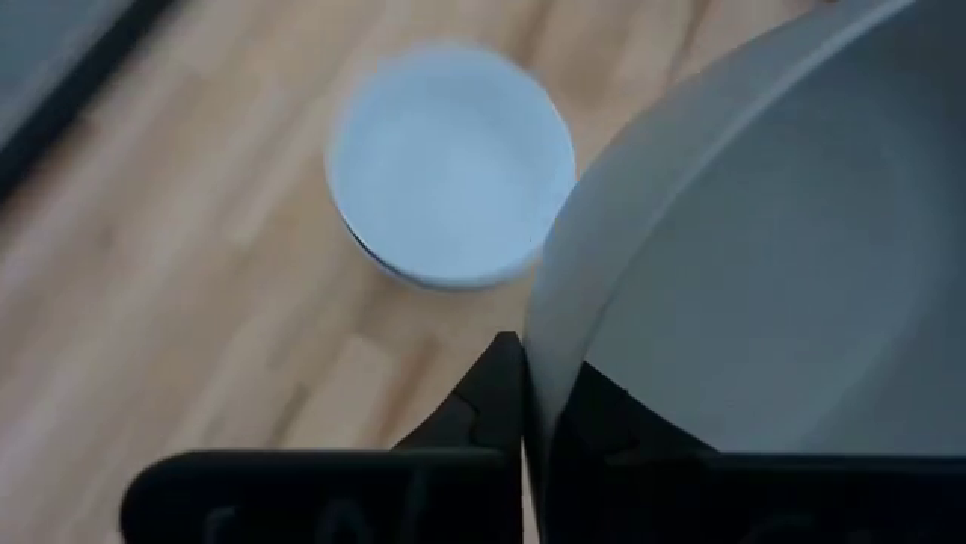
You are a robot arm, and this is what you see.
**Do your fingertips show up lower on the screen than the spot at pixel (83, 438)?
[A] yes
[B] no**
B

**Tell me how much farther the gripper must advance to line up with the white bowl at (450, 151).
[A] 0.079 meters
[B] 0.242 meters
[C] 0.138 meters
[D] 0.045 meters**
B

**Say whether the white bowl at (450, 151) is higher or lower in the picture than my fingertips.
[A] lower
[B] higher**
B

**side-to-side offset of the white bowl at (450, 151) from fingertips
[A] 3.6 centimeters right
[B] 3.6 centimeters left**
B

